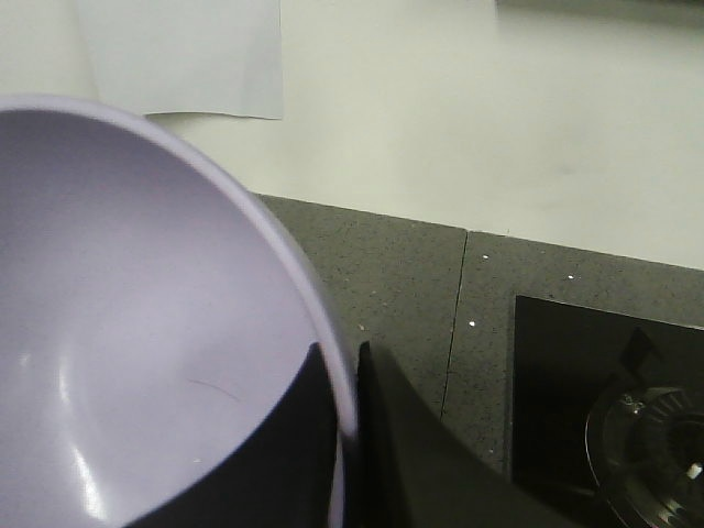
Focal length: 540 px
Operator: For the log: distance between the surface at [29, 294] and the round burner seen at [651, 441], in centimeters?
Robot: About 46.0 cm apart.
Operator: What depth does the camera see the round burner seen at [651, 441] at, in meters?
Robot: 0.444 m.
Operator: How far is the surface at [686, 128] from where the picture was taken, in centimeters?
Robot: The depth is 54.2 cm.
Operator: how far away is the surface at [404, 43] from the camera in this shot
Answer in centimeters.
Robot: Approximately 55.0 cm.
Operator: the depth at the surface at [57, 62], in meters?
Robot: The depth is 0.671 m.
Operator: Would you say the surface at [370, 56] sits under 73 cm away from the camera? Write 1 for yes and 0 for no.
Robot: 1
